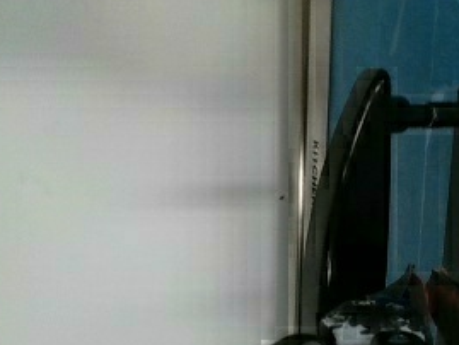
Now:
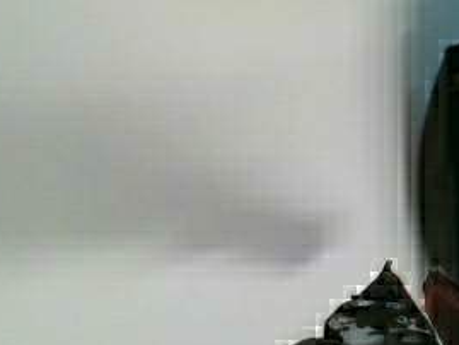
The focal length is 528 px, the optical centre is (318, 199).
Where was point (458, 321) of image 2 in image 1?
on the gripper
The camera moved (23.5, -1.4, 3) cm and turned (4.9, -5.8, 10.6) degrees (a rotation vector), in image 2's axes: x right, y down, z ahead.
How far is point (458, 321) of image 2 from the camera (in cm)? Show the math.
In image 1: it moves with the camera, so can't triangulate
Depth ≈ 13.6 cm
